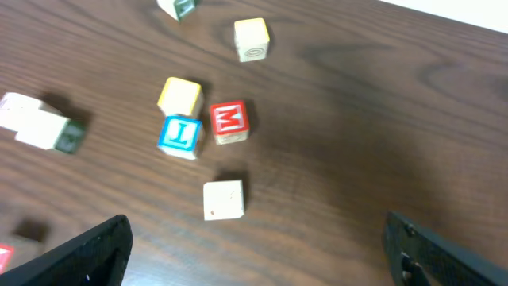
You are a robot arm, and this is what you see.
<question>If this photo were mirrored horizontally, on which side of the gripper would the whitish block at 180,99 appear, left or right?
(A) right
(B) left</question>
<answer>A</answer>
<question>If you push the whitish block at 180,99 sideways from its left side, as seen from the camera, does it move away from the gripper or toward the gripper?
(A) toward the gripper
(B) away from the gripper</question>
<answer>A</answer>
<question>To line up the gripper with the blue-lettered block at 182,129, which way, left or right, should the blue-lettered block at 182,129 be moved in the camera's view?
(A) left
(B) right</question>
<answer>B</answer>
